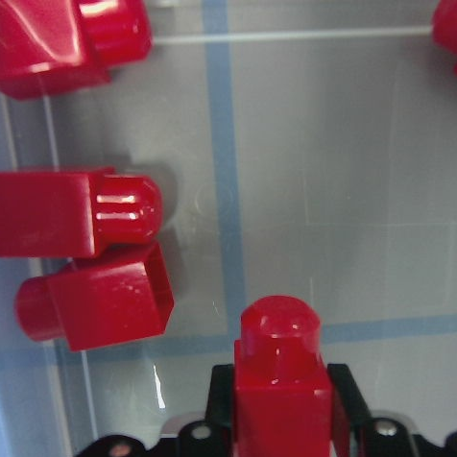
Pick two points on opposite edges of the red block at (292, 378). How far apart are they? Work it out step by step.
Real size ≈ 2.9 cm
Endpoints: (234, 378), (328, 378)
Size in pixels = 328 - 234 = 94 px
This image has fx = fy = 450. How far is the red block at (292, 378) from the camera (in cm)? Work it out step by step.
Depth = focal length × real size / size in pixels = 450 × 2.9 / 94 = 13.9 cm
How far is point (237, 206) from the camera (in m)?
0.197
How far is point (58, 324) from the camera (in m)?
0.169
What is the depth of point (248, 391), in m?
0.135
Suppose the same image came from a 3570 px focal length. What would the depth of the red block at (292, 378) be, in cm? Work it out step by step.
Depth = focal length × real size / size in pixels = 3570 × 2.9 / 94 = 110.1 cm
